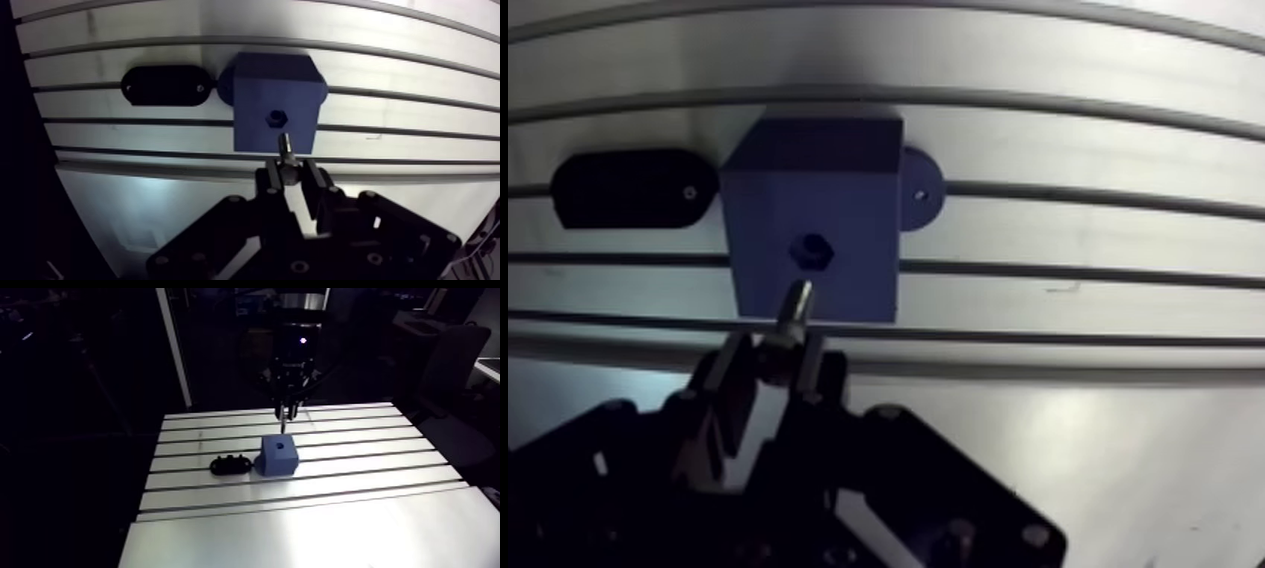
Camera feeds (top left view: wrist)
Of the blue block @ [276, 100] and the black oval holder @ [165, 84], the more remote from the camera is the black oval holder.
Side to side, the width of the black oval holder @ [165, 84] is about 45 mm.
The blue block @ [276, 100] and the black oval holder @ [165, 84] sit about 127 mm from each other.
